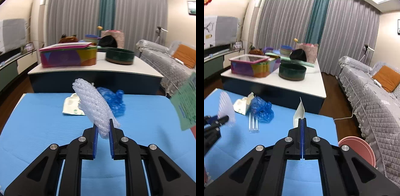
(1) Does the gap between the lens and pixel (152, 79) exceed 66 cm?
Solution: no
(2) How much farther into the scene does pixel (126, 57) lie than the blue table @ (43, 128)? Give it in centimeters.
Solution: ~12.8 cm
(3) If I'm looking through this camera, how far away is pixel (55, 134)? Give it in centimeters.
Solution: ~22.0 cm
